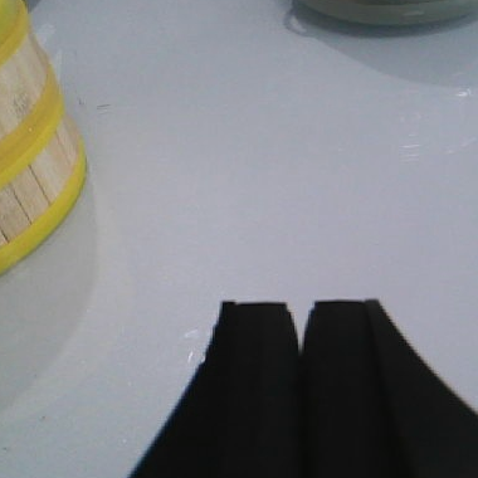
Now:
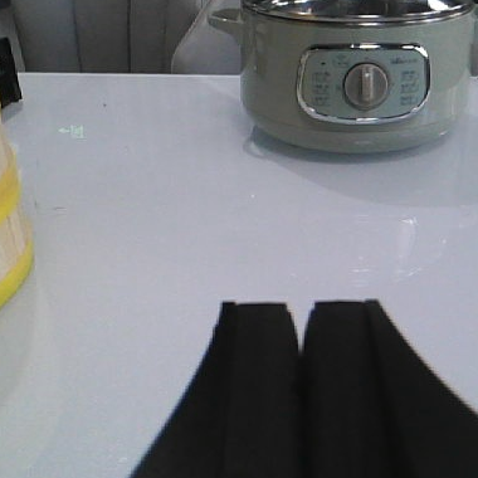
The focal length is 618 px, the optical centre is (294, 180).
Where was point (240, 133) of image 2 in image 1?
[280, 5]
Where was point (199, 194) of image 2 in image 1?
[242, 83]
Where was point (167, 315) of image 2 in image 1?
[222, 222]
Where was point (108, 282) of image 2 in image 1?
[161, 188]
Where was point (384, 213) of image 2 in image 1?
[437, 96]
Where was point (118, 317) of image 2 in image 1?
[175, 226]
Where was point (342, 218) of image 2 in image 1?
[393, 104]
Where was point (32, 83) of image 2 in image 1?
out of view
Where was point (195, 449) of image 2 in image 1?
on the gripper
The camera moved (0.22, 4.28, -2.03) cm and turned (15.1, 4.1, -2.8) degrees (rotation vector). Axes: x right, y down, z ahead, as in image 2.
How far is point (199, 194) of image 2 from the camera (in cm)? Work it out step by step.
In image 1: (242, 83)
Lens distortion: small
Without the rotation = (242, 83) rotated by (-15.1, -4.1, 2.8) degrees = (198, 243)
Shift in y = 243 - 194 = 49 px
Pixels from centre = 243 - 180 = 63 px
Depth = (focal length × move down - pixels from centre × move ahead) / shift = (618 × 4.28 - 63 × (-2.03)) / 49 = (2645.04 - (-127.89)) / 49 = 2772.93 / 49 = 56.6 cm
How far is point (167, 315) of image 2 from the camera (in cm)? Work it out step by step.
In image 1: (222, 222)
Lens distortion: small
Without the rotation = (222, 222) rotated by (-15.1, -4.1, 2.8) degrees = (165, 389)
Shift in y = 389 - 315 = 74 px
Pixels from centre = 389 - 180 = 209 px
Depth = (focal length × move down - pixels from centre × move ahead) / shift = (618 × 4.28 - 209 × (-2.03)) / 74 = (2645.04 - (-424.27)) / 74 = 3069.31 / 74 = 41.5 cm
